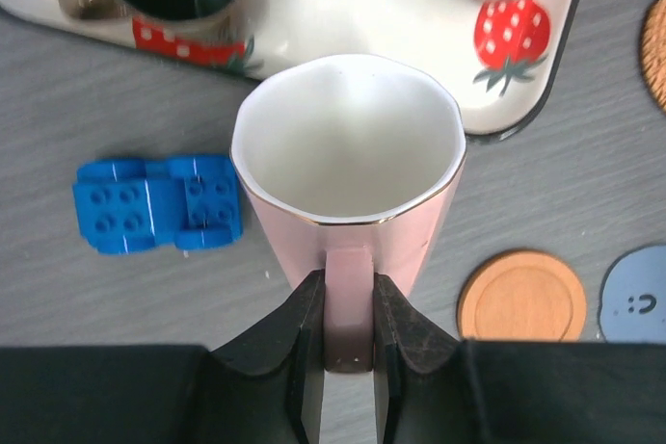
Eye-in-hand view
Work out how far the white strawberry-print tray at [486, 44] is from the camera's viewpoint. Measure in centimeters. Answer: 25.8cm.
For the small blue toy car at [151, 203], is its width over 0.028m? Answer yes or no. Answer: Yes.
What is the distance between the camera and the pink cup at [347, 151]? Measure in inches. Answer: 6.7in.
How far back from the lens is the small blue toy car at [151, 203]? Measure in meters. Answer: 0.235m.
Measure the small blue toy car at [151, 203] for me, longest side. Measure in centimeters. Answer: 9.1cm.
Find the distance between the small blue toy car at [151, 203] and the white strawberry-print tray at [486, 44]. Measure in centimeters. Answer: 22.3cm.
